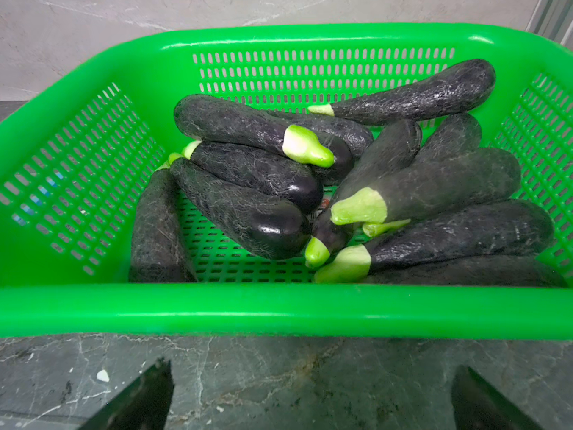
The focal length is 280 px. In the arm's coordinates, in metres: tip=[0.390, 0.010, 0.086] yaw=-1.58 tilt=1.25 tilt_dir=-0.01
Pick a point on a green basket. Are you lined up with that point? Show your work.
Green basket: pixel (319, 313)
Spot straight below the gripper: (318, 429)
Error right in the image ≈ 0.002 m
Error up in the image ≈ 0.011 m
Image right, in the arm's axes = (cos(yaw), sin(yaw)) = (cos(-1.58), sin(-1.58)) = (-0.009, -1.000)
Image up, in the arm's axes = (-sin(yaw), cos(yaw)) = (1.000, -0.009)
Move = error right × image right + error up × image up = 0.002 × (-0.009, -1.000) + 0.011 × (1.000, -0.009) = (0.011, -0.002) m
Target = tip + move = (0.390, 0.010) + (0.011, -0.002) = (0.401, 0.008) m
Distance to move = √(0.011² + (-0.002)²) = 0.011 m
Lined up (within 0.02 m)? 0.011 < 0.02, so yes
